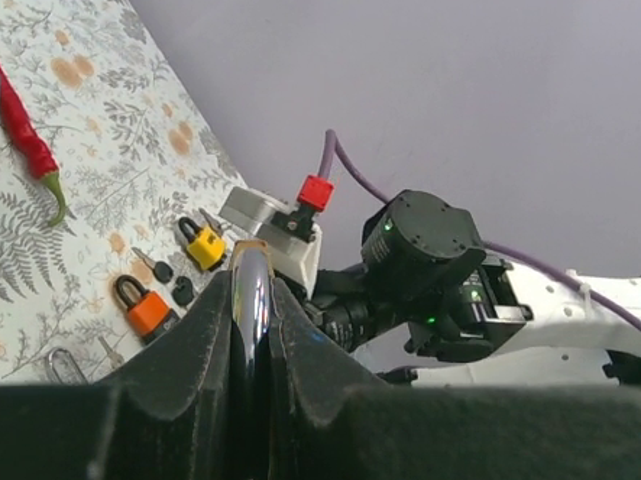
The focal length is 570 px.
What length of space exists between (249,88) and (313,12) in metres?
0.146

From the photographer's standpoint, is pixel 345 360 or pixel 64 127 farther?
pixel 64 127

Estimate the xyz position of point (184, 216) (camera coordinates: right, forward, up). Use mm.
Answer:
(-160, 654, 28)

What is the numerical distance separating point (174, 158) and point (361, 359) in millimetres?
451

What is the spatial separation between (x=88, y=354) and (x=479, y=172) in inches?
23.41

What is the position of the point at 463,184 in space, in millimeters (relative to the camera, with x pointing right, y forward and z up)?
(205, 844, 81)

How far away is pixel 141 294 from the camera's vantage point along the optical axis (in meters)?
0.537

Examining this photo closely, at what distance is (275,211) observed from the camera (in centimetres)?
33.9

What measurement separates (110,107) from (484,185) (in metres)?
0.524

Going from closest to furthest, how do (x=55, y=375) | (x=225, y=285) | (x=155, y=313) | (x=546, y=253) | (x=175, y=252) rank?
(x=225, y=285) < (x=55, y=375) < (x=155, y=313) < (x=175, y=252) < (x=546, y=253)

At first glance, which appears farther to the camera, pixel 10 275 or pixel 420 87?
pixel 420 87

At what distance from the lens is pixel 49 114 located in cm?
54.4

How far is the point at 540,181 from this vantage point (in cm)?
82.4

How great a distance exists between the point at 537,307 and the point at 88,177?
16.90 inches

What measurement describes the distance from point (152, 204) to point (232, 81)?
1.003 feet

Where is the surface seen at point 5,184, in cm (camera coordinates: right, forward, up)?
(-26.9, 45.6, 4.7)

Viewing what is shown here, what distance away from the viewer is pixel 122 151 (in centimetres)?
62.3

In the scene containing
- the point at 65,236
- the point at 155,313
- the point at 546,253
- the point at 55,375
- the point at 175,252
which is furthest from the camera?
the point at 546,253

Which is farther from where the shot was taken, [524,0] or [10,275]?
[524,0]

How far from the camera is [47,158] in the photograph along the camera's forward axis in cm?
48.2

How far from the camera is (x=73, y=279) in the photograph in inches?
18.80

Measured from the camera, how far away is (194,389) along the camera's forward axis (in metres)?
0.074

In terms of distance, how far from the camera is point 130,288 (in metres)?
0.533
